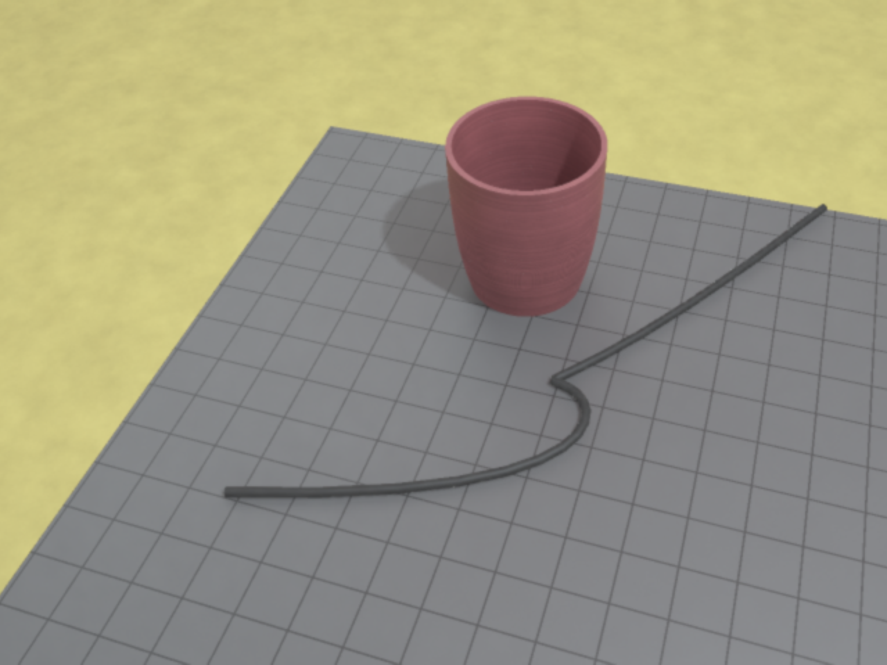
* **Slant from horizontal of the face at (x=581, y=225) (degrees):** 88
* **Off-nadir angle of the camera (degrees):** 42
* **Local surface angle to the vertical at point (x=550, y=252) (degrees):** 3
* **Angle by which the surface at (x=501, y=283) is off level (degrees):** 82
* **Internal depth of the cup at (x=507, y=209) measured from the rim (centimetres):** 10.1
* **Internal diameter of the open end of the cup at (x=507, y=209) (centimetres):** 8.4
